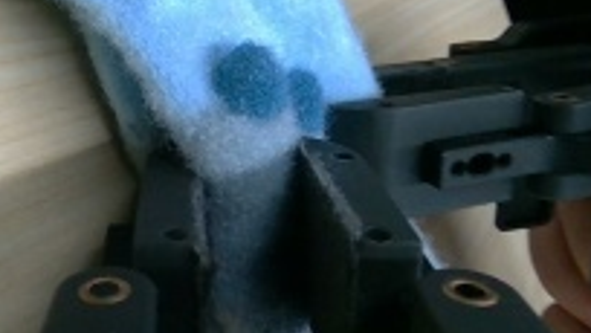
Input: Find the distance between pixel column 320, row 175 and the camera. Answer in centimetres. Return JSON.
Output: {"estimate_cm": 9.0}
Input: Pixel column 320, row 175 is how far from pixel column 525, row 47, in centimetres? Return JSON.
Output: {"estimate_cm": 11.5}
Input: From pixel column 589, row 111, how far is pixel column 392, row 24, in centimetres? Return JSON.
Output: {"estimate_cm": 11.1}
